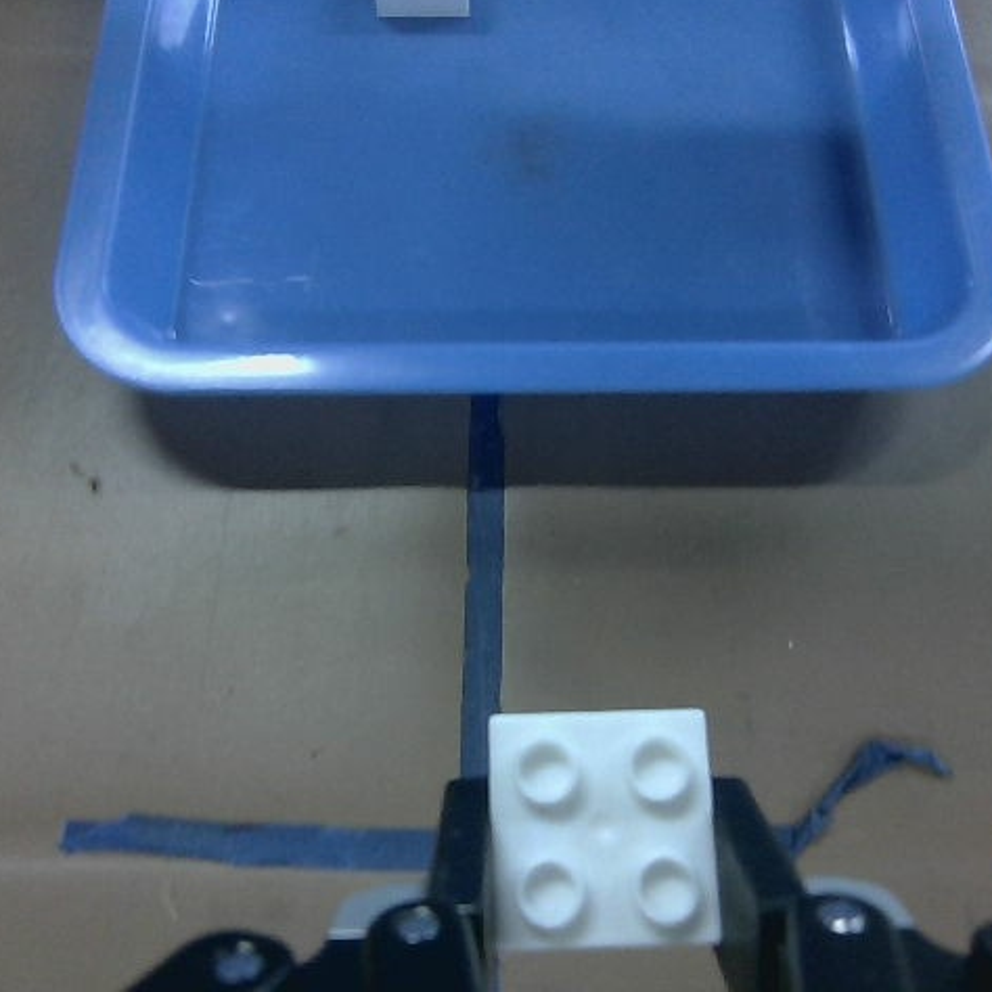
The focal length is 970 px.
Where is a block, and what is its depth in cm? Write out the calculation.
Location: (597, 794)
Opposite edges: (600, 712), (606, 946)
Size in the image = sqrt((606 - 600)^2 + (946 - 712)^2) = 234 px
Real size ≈ 3.2 cm
Depth = focal length * real size / size in the image = 970 * 3.2 / 234 = 13.3 cm
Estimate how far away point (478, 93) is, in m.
0.33
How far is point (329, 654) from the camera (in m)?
0.26
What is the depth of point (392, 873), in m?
0.24
